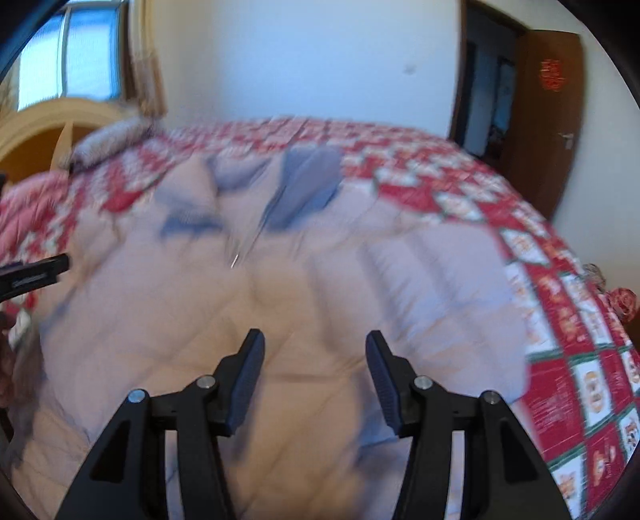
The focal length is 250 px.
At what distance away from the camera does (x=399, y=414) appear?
65mm

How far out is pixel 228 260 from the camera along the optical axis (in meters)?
0.219

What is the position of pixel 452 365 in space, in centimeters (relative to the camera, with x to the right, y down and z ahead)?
(8.3, 5.5, 12.1)

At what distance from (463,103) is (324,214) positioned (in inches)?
156.11

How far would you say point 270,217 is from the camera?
252 mm

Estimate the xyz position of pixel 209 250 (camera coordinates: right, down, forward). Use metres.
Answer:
(-0.102, -0.022, 0.225)

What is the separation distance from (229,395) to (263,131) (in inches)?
36.29

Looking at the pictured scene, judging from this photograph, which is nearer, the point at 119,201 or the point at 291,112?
the point at 119,201

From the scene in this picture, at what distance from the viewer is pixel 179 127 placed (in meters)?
1.582

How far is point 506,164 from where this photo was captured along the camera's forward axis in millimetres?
1748

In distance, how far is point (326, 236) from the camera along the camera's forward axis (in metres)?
0.241

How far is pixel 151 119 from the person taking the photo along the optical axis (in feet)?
4.221

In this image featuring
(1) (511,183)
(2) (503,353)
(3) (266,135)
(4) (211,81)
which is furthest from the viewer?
(1) (511,183)

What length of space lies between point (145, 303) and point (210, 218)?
12.4cm

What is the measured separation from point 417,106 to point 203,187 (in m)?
2.083

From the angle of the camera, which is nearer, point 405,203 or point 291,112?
point 405,203

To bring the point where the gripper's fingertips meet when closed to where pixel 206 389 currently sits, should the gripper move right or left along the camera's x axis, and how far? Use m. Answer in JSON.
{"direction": "left", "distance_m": 0.036}

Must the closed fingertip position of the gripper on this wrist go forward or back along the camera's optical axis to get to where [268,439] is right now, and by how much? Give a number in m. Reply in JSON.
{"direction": "back", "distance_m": 0.037}

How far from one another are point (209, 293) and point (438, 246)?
7.69 inches

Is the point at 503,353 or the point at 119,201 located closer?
the point at 503,353

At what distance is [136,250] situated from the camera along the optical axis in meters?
0.210

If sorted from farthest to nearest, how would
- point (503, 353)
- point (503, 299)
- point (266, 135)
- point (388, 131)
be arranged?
point (388, 131), point (266, 135), point (503, 299), point (503, 353)

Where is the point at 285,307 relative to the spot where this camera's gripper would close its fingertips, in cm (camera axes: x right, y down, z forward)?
(-2.0, -1.3, 3.6)

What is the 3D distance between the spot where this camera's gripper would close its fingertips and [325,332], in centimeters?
2.0

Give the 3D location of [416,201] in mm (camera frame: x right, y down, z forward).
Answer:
(164, -113, 354)

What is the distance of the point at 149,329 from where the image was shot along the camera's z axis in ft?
0.469

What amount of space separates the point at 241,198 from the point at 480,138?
4287 mm
